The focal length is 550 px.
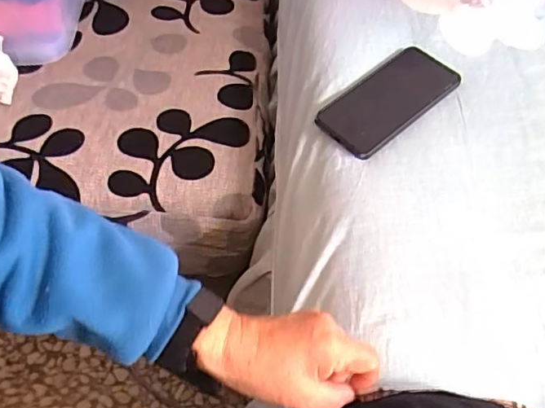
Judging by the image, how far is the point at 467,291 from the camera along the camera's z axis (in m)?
0.481

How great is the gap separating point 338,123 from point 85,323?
32.6 cm

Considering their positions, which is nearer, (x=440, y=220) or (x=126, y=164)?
(x=440, y=220)

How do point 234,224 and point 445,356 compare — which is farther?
point 234,224

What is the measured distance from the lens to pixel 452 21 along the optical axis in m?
0.671

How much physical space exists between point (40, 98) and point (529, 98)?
0.586 m

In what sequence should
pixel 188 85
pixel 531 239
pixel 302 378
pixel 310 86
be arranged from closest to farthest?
pixel 302 378 → pixel 531 239 → pixel 310 86 → pixel 188 85

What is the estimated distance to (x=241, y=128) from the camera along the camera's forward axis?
701mm

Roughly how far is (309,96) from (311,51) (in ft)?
0.243

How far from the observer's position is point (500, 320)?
467 mm

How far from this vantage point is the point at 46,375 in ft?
3.043

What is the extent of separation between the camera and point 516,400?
0.436 m

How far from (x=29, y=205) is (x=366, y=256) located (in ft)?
0.919

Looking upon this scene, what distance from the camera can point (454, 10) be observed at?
0.686 m

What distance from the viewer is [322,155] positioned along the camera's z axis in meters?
0.580

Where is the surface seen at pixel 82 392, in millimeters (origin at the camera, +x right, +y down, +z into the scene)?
(-306, 306, 913)

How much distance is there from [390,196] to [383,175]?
0.026 metres

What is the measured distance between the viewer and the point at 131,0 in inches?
32.52

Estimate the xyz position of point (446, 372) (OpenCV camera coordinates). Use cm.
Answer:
(14.5, 14.1, 44.5)

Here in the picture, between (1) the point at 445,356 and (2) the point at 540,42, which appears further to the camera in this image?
(2) the point at 540,42

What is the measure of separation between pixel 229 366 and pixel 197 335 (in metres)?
0.032

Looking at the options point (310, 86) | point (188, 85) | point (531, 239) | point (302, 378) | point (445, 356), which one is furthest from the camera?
point (188, 85)

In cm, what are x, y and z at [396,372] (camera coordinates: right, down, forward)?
(10.2, 13.9, 44.3)
